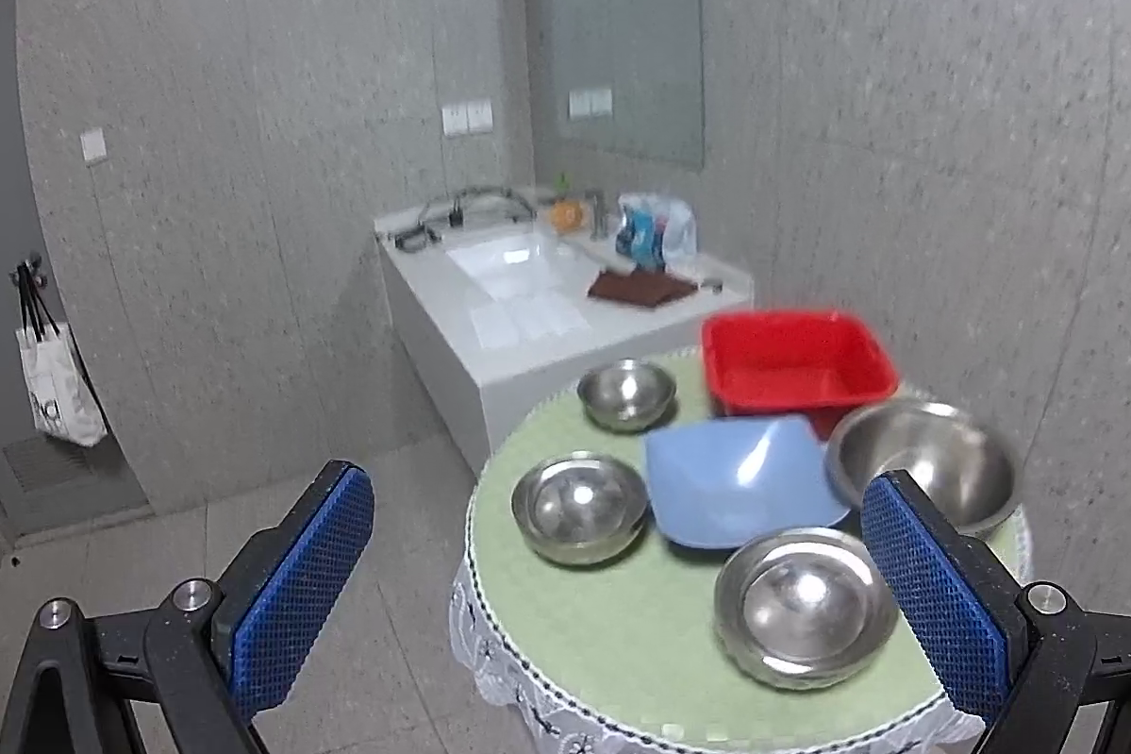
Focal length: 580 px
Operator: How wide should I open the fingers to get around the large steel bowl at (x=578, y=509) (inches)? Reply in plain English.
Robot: The large steel bowl at (x=578, y=509) is roughly 4.7 inches across.
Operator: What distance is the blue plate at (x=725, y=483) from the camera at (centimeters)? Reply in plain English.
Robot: In this image, the depth of the blue plate at (x=725, y=483) is roughly 53.6 centimeters.
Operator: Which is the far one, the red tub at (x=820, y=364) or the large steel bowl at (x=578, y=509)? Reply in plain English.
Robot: When the red tub at (x=820, y=364) and the large steel bowl at (x=578, y=509) are compared by camera distance, the farther is the red tub.
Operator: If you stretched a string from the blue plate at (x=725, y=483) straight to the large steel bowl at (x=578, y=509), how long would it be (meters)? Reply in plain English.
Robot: distance from the blue plate at (x=725, y=483) to the large steel bowl at (x=578, y=509) is roughly 0.144 meters
